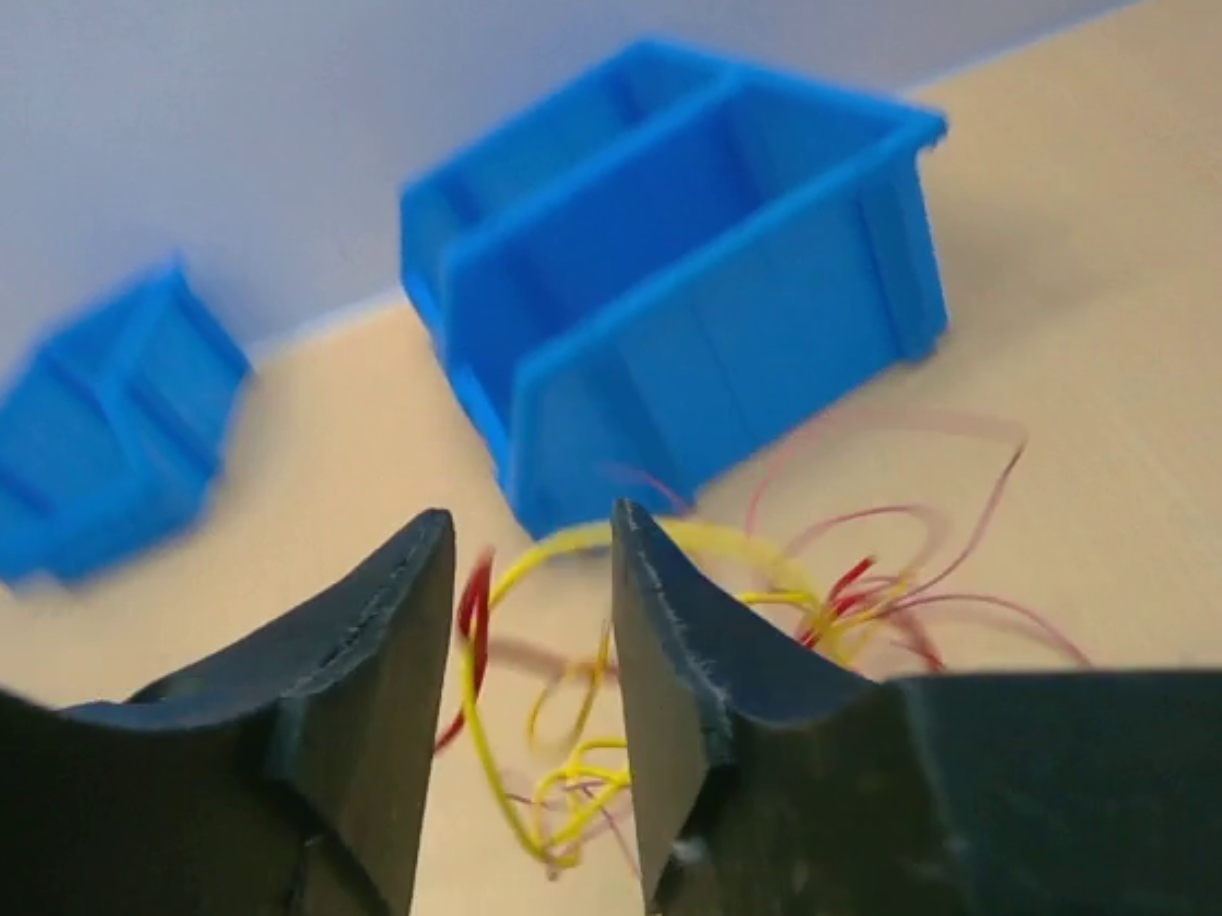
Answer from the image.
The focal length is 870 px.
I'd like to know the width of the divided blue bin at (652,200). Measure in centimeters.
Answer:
roughly 26.3 centimeters
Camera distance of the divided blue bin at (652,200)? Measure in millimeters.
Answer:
Maybe 476 millimeters.
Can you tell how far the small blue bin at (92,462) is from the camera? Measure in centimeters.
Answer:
Somewhere near 71.1 centimeters.
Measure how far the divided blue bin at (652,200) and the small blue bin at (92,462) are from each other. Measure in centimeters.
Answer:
It comes to 52.2 centimeters.
